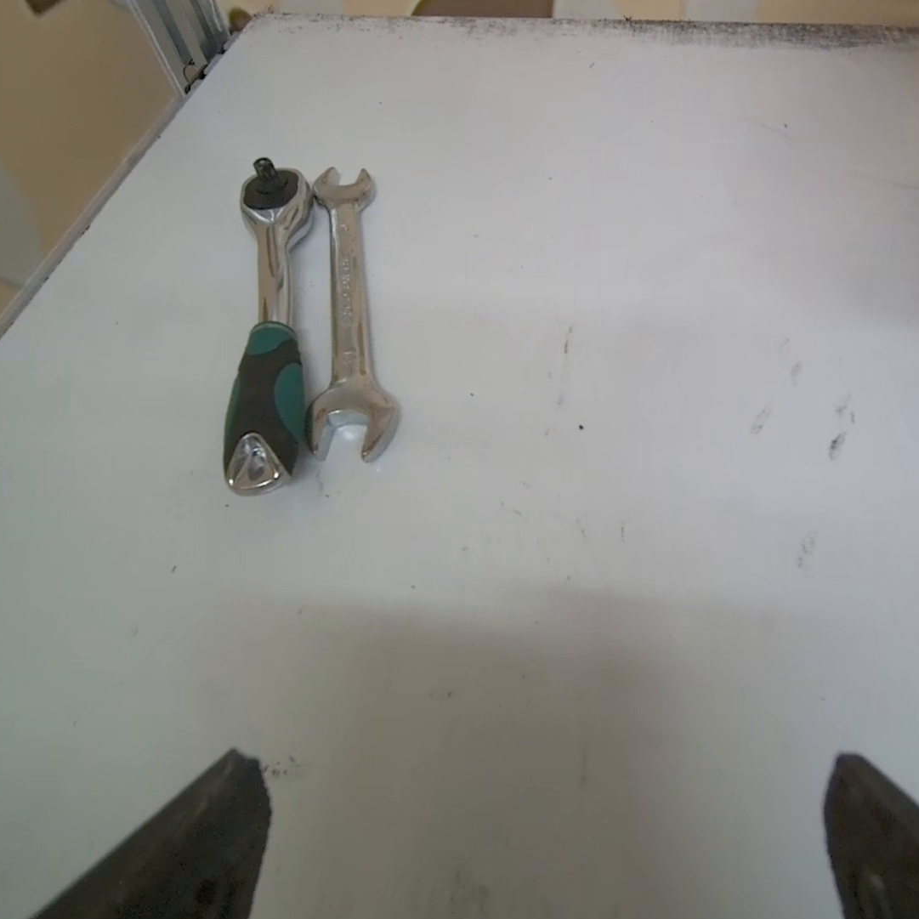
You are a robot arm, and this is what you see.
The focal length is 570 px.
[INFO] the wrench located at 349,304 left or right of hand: Left
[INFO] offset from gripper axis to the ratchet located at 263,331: 10.1 centimeters to the left and 3.3 centimeters up
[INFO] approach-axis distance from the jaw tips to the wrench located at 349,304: 16.0 centimeters
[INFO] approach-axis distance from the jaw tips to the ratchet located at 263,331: 14.2 centimeters
